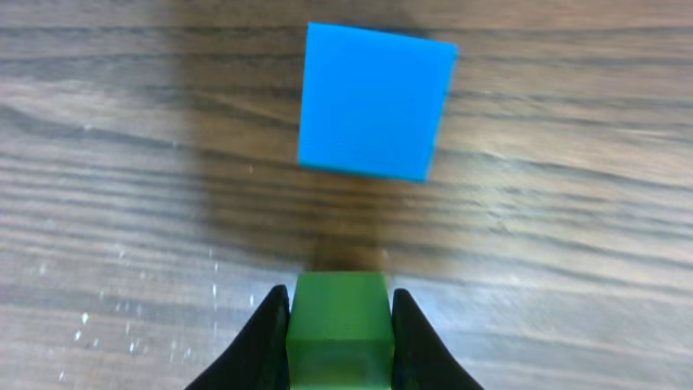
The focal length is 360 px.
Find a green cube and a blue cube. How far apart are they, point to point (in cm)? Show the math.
Green cube: pixel (340, 336), depth ≈ 7.9 cm
Blue cube: pixel (376, 74), depth ≈ 6.8 cm
Offset in the image plane ≈ 5.5 cm
Depth offset = 7.9 - 6.8 = 1.1 cm
Total distance = √(offset in the image plane² + depth offset²) = √(5.5² + 1.1²) = 5.6 cm
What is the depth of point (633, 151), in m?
0.09
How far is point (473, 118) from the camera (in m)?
0.09
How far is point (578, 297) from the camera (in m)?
0.11
